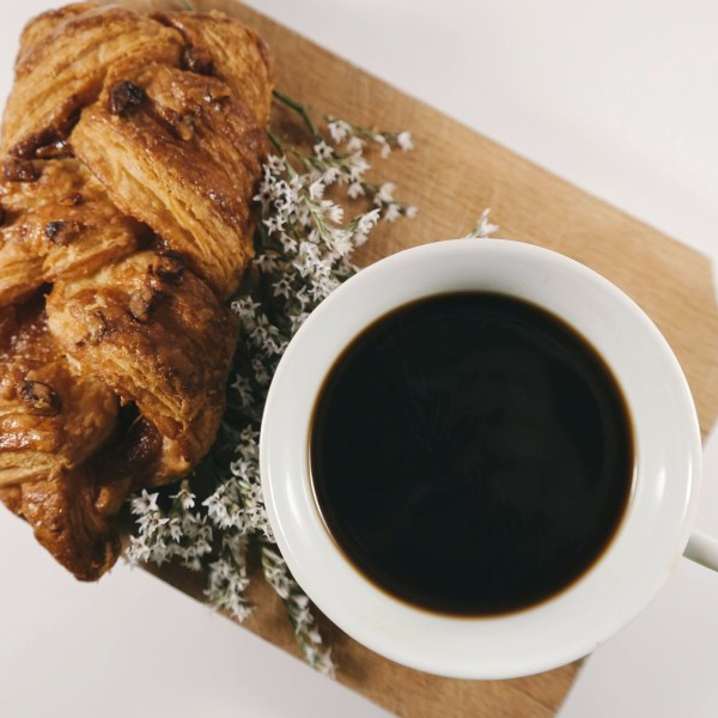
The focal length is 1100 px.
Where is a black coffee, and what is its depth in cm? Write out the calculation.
Position in the image: (470, 455)
Endpoints: (353, 342), (590, 565)
Apparent size = √((590 − 353)² + (565 − 342)²) = 325 px
Real size ≈ 7.4 cm
Distance = focal length × real size / apparent size = 1100 × 7.4 / 325 = 25.0 cm
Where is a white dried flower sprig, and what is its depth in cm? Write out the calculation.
Position in the image: (266, 333)
Endpoints: (213, 606), (338, 122)
Apparent size = √((338 − 213)² + (606 − 122)²) = 500 px
Real size ≈ 13.0 cm
Distance = focal length × real size / apparent size = 1100 × 13.0 / 500 = 28.6 cm
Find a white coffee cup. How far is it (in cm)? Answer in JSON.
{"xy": [633, 537], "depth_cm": 24.2}
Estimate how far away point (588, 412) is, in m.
0.249
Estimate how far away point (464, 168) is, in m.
0.301
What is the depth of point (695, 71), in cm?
36.0
